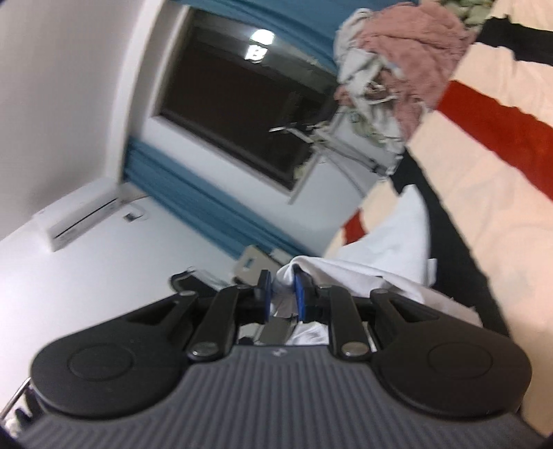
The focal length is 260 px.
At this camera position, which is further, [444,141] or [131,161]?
[131,161]

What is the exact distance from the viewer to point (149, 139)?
204.7 cm

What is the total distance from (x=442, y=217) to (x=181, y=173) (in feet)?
6.695

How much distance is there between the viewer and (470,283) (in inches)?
8.20

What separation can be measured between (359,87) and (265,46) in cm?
96.6

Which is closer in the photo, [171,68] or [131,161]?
[171,68]

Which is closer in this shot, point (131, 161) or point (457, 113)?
point (457, 113)

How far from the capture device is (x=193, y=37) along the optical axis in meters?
1.644

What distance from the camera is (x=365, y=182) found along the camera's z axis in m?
1.603

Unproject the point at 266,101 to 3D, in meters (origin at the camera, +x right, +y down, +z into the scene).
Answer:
(-0.108, -0.847, 1.798)

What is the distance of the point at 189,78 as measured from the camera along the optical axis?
181.9cm

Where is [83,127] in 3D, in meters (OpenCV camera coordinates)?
(-1.636, -0.722, 1.572)

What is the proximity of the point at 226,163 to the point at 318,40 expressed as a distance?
1.157 meters

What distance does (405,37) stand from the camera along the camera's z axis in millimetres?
790

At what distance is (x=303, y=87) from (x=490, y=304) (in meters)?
1.821

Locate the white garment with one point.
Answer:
(387,235)

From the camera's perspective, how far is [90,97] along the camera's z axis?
4.814ft

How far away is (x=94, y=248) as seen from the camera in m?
1.576
